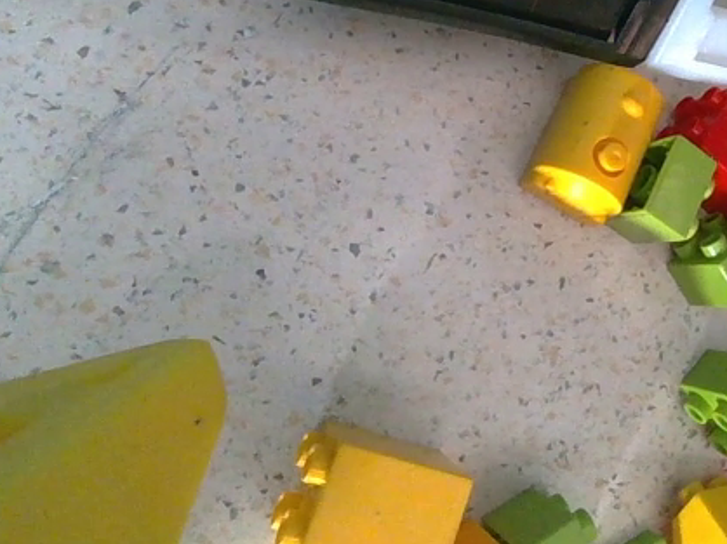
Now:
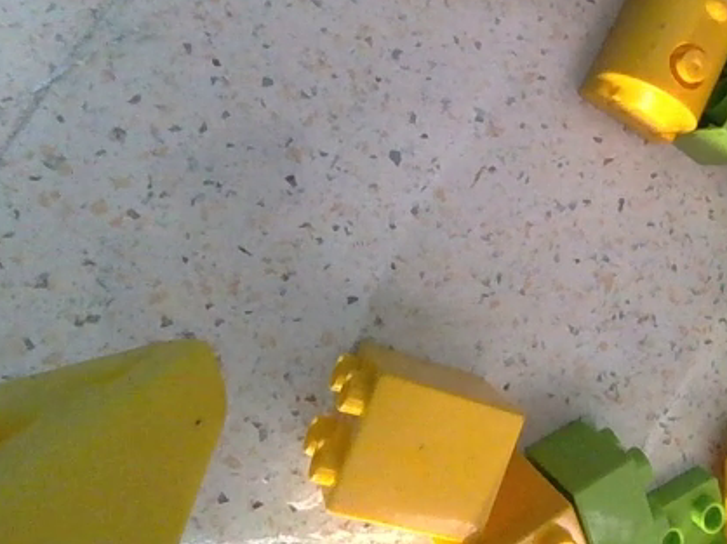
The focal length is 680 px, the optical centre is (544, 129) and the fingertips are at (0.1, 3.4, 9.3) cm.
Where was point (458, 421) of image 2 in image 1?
[412, 486]
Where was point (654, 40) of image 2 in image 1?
[579, 136]
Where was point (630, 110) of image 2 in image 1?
[564, 197]
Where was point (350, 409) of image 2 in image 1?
[312, 479]
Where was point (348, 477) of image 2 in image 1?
[311, 543]
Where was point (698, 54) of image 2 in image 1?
[617, 146]
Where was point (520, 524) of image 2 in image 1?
out of view
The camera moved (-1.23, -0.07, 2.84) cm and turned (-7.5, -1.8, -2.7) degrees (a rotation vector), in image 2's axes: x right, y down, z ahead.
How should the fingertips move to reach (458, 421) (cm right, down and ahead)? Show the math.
In image 1: (412, 486)
Lens distortion: small
With the camera's turn undone = (412, 486) rotated by (7.5, 1.8, 2.7) degrees = (427, 372)
Shift in y = 372 - 421 = -49 px
Pixels from centre = 372 - 129 = 243 px
Depth = (focal length * move down - pixels from centre * move ahead) / shift = (680 * (-0.07) - 243 * 2.84) / (-49) = (-47.6 - 690.12) / (-49) = -737.72 / (-49) = 15.1 cm
Right of the camera = (x - centre x) * depth / focal length = (458 - 544) * 15.1 / 680 = -1.9 cm
Down from the camera = (y - centre y) * depth / focal length = (421 - 129) * 15.1 / 680 = 6.5 cm
From the fingertips = (right, down, depth) - fingertips = (-1.9, 6.5, 15.1) - (0.1, 3.4, 9.3) = (-2.0, 3.1, 5.8) cm
Between the fingers? no
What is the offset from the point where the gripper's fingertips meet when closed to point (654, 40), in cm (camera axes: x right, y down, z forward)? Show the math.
In image 1: (579, 136)
Lens distortion: small
With the camera's turn undone = (579, 136) rotated by (7.5, 1.8, 2.7) degrees = (603, 49)
Shift in x = 603 - 654 = -51 px
Pixels from centre = 603 - 544 = 59 px
Depth = (focal length * move right - pixels from centre * move ahead) / shift = (680 * (-1.23) - 59 * 2.84) / (-51) = (-836.4 - 167.56) / (-51) = -1003.96 / (-51) = 19.7 cm
Right of the camera = (x - centre x) * depth / focal length = (654 - 544) * 19.7 / 680 = 3.2 cm
Down from the camera = (y - centre y) * depth / focal length = (40 - 129) * 19.7 / 680 = -2.6 cm
From the fingertips = (right, down, depth) - fingertips = (3.2, -2.6, 19.7) - (0.1, 3.4, 9.3) = (3.1, -6.0, 10.4) cm
Between the fingers? no
